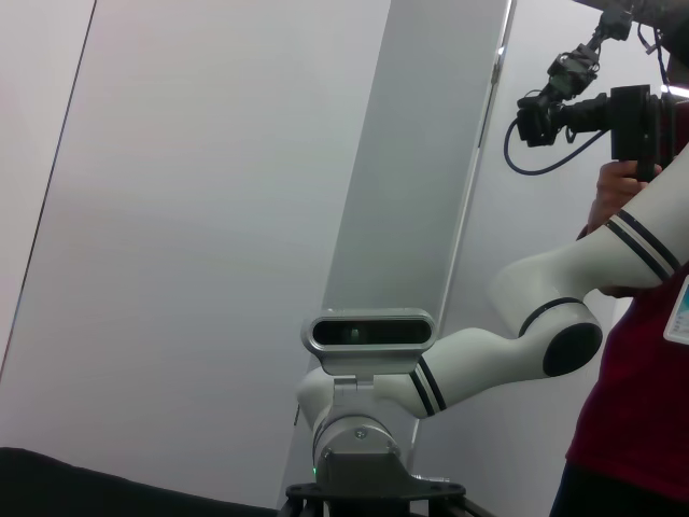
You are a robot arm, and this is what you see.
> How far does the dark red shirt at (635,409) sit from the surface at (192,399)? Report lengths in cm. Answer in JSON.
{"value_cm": 62.8}
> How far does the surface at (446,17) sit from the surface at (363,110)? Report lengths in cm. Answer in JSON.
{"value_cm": 68.5}
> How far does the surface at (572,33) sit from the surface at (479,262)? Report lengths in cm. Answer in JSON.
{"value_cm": 54.5}
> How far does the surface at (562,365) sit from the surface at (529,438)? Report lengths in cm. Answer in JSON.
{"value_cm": 79.3}
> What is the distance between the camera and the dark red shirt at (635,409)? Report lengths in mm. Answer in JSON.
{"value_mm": 952}
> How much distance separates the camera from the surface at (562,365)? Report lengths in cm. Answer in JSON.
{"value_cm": 62.5}
